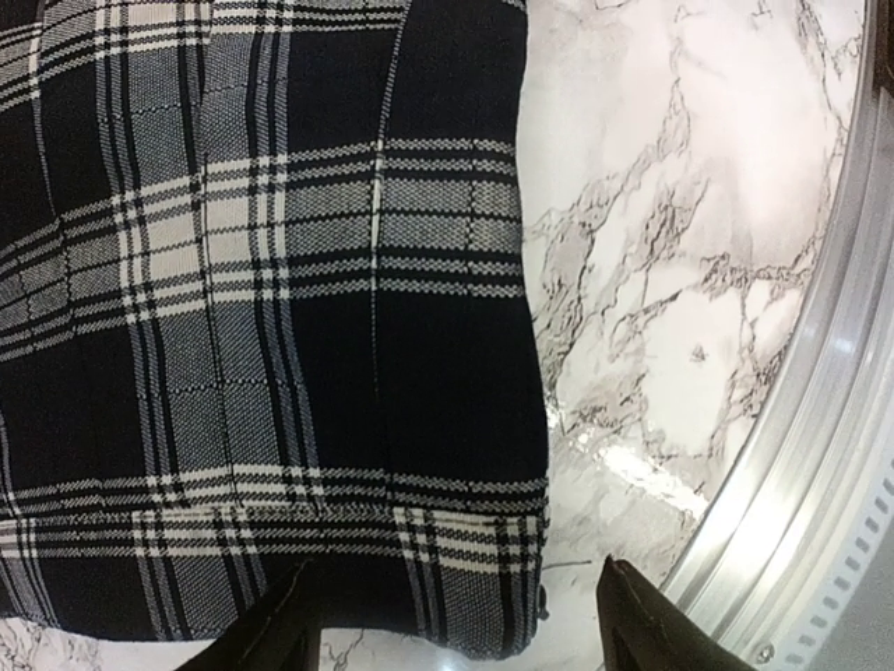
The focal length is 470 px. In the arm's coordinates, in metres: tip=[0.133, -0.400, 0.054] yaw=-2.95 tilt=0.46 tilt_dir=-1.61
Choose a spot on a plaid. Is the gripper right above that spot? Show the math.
Plaid: pixel (268, 355)
Spot straight below the gripper: (452, 557)
Offset right in the image: about -0.047 m
Offset up in the image: about 0.052 m
Image right, in the arm's axes = (cos(yaw), sin(yaw)) = (cos(-2.95), sin(-2.95)) = (-0.982, -0.190)
Image up, in the arm's axes = (-sin(yaw), cos(yaw)) = (0.190, -0.982)
Move = offset right * image right + offset up * image up = -0.047 * (-0.982, -0.190) + 0.052 * (0.190, -0.982) = (0.056, -0.042) m
New position = tip + move = (0.133, -0.400) + (0.056, -0.042) = (0.189, -0.442) m
Distance to move = sqrt(0.056^2 + (-0.042)^2) = 0.070 m
Lined up (within 0.02 m)? 0.070 >= 0.02, so no
